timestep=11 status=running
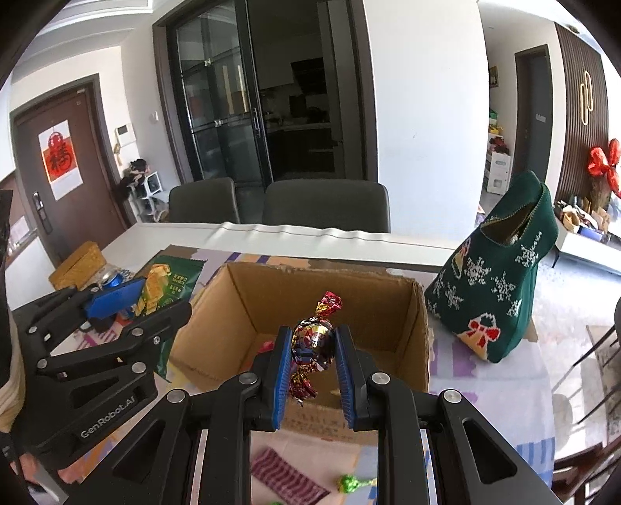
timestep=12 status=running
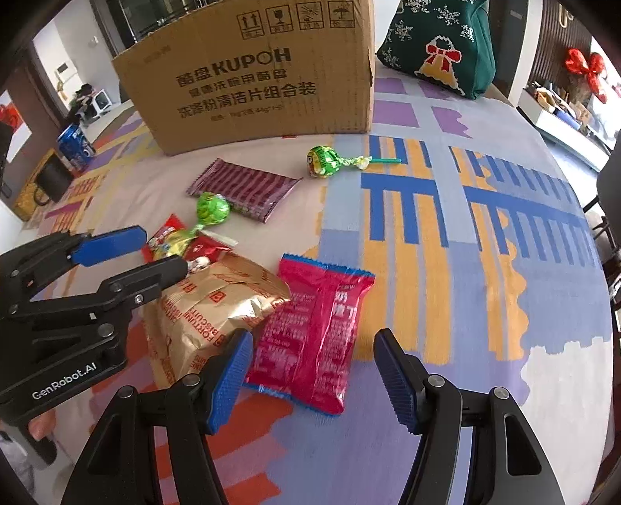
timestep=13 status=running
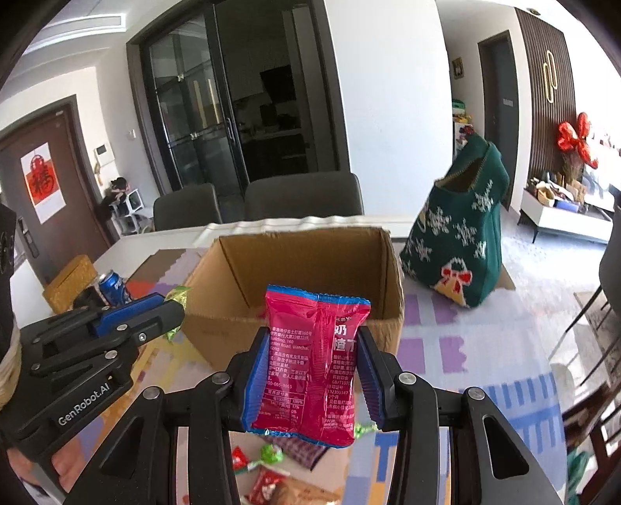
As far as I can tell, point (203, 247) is 65 centimeters from the camera.
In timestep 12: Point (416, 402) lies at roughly 6 centimeters from the camera.
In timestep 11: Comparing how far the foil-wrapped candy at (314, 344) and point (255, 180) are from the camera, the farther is point (255, 180).
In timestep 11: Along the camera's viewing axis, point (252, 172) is 164 centimeters out.
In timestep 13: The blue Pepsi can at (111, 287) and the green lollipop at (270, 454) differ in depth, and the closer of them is the green lollipop.
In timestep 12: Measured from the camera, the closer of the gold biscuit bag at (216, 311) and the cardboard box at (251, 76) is the gold biscuit bag.
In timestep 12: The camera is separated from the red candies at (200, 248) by 14 centimeters.
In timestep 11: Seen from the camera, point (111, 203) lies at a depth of 168 centimeters.
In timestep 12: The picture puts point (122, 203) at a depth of 22 centimeters.
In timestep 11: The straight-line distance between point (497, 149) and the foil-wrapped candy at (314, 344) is 356 centimeters.
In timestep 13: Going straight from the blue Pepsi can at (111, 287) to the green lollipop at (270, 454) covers 47 centimeters.
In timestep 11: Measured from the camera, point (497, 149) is 225 centimeters away.
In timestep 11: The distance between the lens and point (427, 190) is 117 centimeters.
